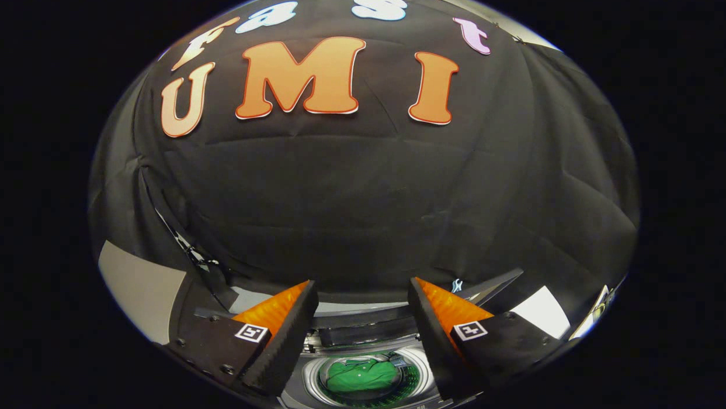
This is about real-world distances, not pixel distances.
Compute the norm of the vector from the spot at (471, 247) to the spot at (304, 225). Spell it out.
eight hundred nine millimetres
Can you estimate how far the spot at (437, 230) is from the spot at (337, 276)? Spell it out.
five hundred forty-three millimetres
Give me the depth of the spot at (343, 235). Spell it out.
seven hundred forty-seven millimetres
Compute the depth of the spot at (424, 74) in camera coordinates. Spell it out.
four hundred fifty-five millimetres
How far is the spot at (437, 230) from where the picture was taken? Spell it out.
eight hundred eight millimetres
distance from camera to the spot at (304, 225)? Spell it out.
seven hundred five millimetres
